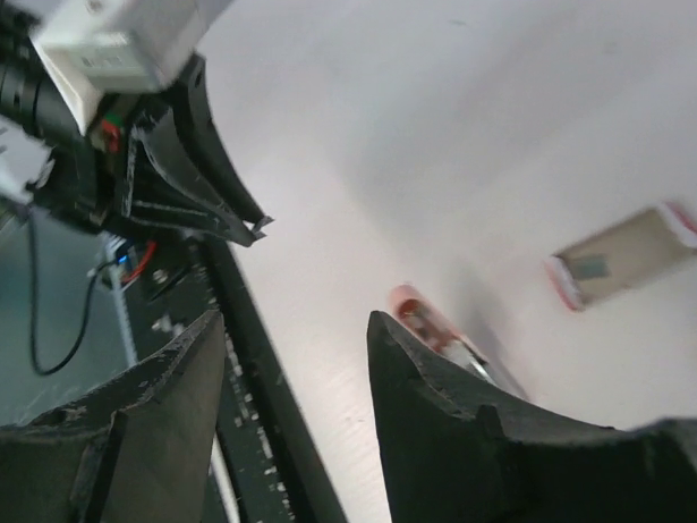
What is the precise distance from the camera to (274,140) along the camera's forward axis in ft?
1.712

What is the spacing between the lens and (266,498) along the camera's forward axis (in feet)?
1.242

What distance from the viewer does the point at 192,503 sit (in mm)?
101

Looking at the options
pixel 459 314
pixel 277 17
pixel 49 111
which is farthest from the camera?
pixel 277 17

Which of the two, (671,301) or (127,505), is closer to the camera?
(127,505)

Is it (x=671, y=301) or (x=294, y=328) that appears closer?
(x=671, y=301)

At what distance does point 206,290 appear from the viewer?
48.9cm

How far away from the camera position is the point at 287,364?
16.40 inches

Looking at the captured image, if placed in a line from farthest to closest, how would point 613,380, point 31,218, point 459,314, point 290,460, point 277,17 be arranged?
1. point 31,218
2. point 277,17
3. point 290,460
4. point 459,314
5. point 613,380

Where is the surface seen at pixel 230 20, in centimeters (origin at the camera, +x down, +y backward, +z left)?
(-32.6, -64.6, 16.1)

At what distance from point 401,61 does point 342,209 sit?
0.509ft

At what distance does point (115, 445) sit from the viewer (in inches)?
2.27

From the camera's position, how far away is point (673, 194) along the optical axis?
1.054 feet

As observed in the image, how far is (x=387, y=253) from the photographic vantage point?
407mm

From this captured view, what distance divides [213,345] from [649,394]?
10.64 inches

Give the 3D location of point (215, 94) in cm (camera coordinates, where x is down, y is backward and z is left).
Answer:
(-21.2, -60.7, 17.0)

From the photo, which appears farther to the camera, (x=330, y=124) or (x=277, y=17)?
(x=277, y=17)

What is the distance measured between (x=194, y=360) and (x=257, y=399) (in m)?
0.334

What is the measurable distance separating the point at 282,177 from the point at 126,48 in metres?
0.338

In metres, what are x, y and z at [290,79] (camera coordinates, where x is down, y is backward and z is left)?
(-0.203, -0.542, 0.066)

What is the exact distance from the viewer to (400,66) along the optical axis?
468 mm

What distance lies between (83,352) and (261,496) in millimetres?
313

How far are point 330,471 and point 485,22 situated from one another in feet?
1.301
